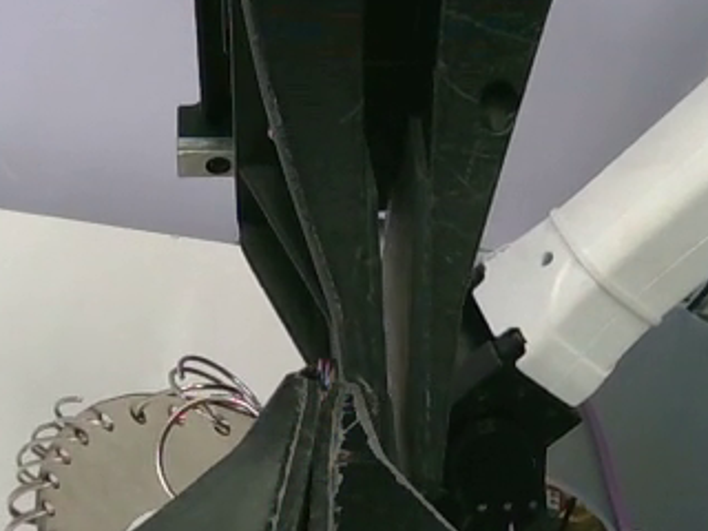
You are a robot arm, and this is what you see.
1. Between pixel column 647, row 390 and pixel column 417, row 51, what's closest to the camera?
pixel column 417, row 51
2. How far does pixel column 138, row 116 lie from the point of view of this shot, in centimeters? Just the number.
65.3
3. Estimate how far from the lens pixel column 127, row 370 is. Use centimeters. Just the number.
52.5
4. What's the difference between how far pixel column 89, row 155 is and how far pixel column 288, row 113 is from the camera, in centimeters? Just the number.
51.4
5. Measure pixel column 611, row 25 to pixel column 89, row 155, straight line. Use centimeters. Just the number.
39.7
